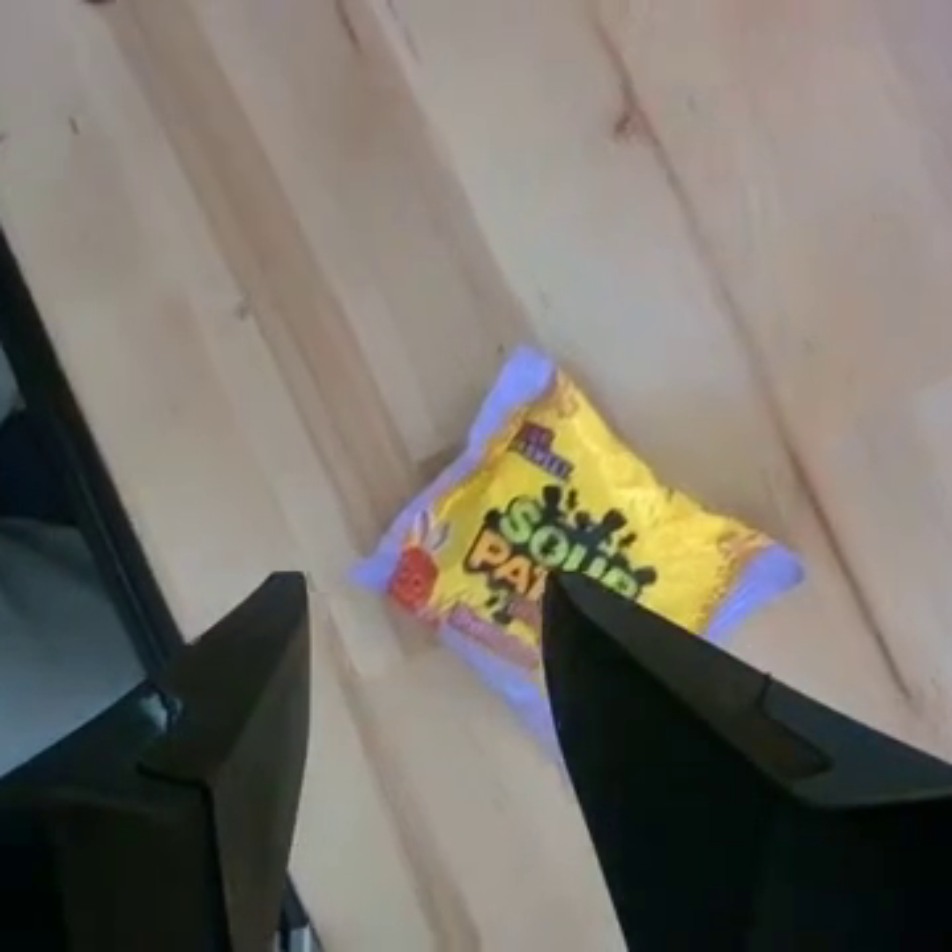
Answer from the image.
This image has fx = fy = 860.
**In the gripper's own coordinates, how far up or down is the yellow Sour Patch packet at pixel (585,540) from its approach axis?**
The TCP, moving up or down in the gripper's own frame to center on the yellow Sour Patch packet at pixel (585,540), needs to go 2.6 cm down.

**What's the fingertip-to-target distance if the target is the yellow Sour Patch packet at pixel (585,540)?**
The yellow Sour Patch packet at pixel (585,540) is 9.1 cm away.

